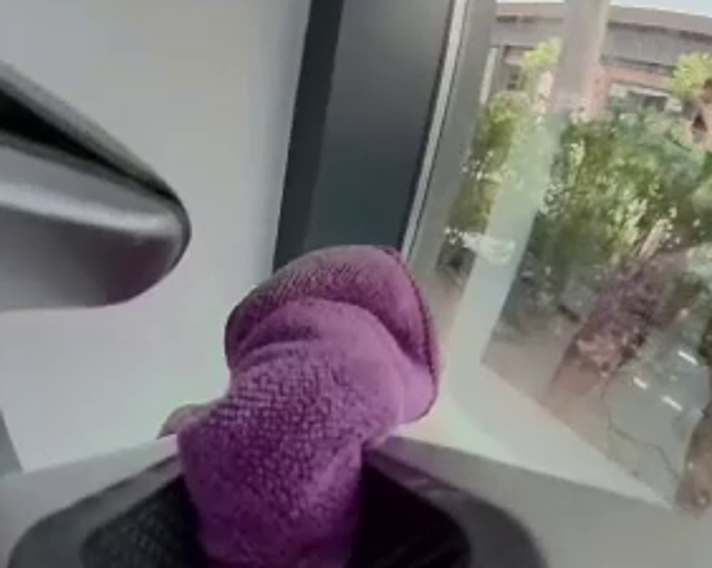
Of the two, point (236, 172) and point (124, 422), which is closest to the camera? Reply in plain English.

Checking point (236, 172) against point (124, 422), the one with less depth is point (236, 172).

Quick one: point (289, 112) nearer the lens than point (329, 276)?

No.

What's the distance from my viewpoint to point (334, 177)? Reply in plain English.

From where the picture was taken, point (334, 177) is about 28.4 cm away.

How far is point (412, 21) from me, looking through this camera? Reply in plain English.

In this image, the depth of point (412, 21) is roughly 25.7 cm.

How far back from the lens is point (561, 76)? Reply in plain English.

Relative to the camera, point (561, 76) sits at a depth of 25.4 cm.

